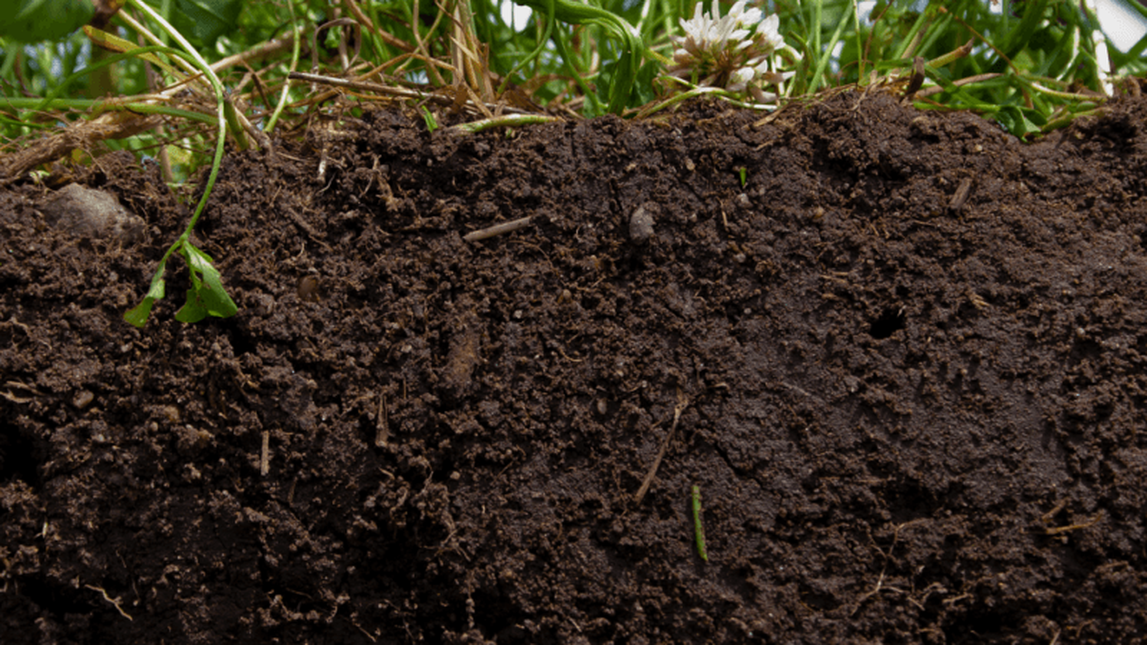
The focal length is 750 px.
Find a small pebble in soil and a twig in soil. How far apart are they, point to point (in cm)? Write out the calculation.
Small pebble in soil: pixel (92, 214), depth ≈ 18.1 cm
Twig in soil: pixel (664, 447), depth ≈ 16.9 cm
Offset in the image plane ≈ 14.6 cm
Depth offset = 18.1 − 16.9 = 1.2 cm
Total distance = √(offset in the image plane² + depth offset²) = √(14.6² + 1.2²) = 14.6 cm
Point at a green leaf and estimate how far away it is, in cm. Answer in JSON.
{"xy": [204, 290], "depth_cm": 16.4}
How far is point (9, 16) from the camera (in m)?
0.161
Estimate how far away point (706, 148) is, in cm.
18.1
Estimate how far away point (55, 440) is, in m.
0.170
